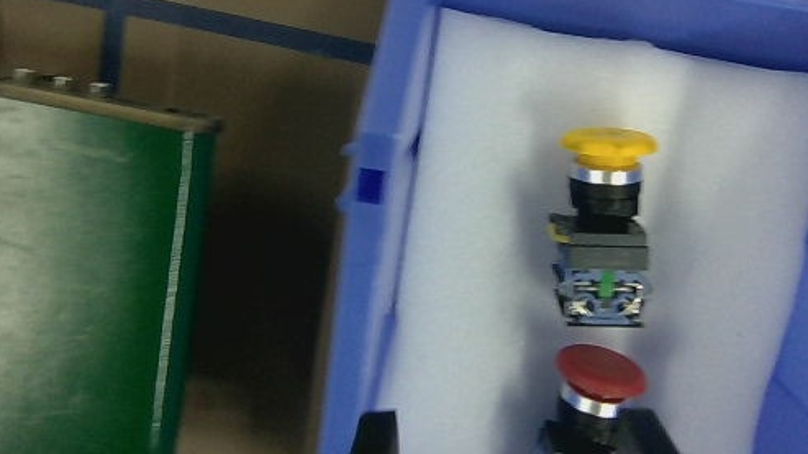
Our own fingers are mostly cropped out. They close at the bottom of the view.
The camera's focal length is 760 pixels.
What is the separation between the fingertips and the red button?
16.8 centimetres
